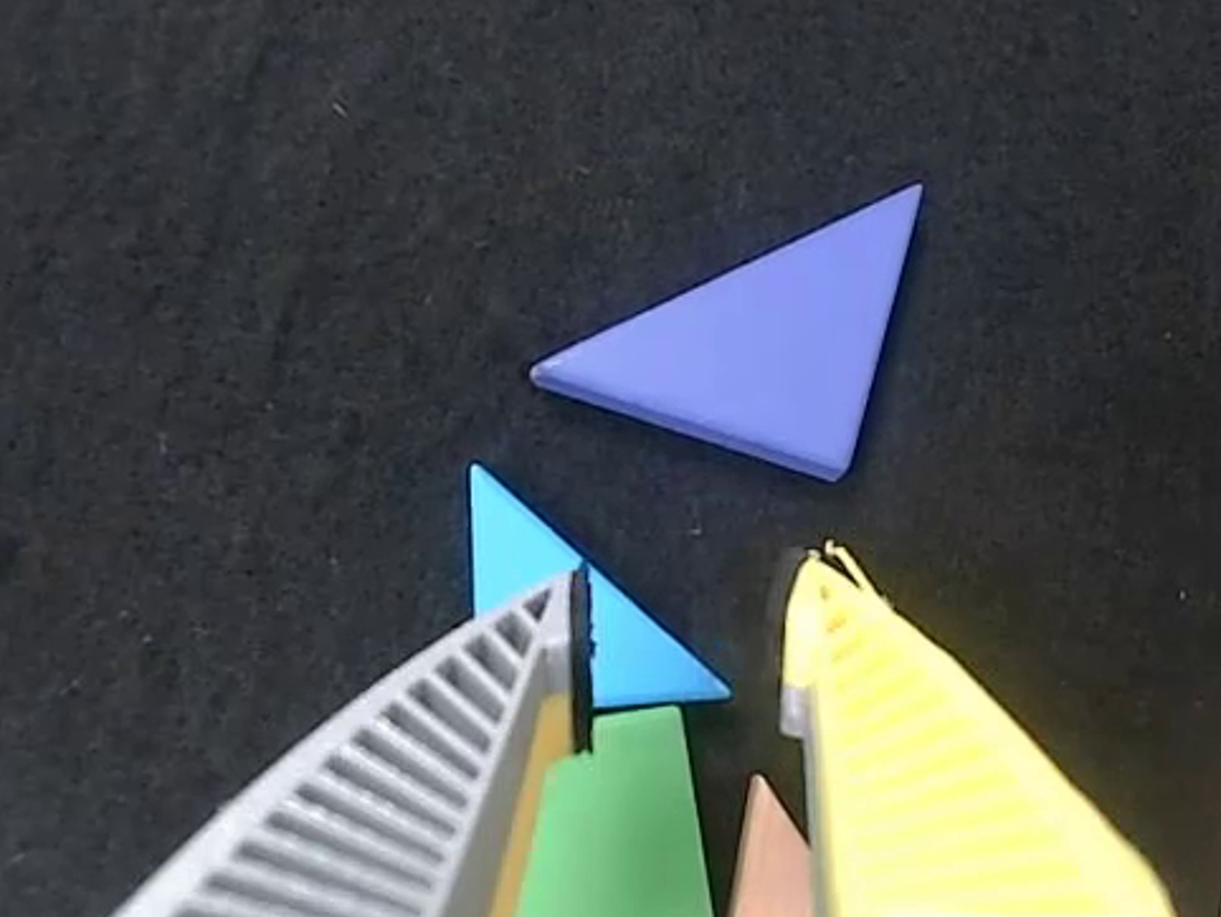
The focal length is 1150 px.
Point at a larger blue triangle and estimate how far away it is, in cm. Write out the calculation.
Position in the image: (756, 363)
Endpoints: (722, 274), (819, 478)
Size in the image = sqrt((819 - 722)^2 + (478 - 274)^2) = 226 px
Physical size ≈ 3.3 cm
Distance = focal length * physical size / size in the image = 1150 * 3.3 / 226 = 16.8 cm
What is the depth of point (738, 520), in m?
0.168
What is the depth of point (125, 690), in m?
0.156
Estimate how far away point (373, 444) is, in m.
0.167
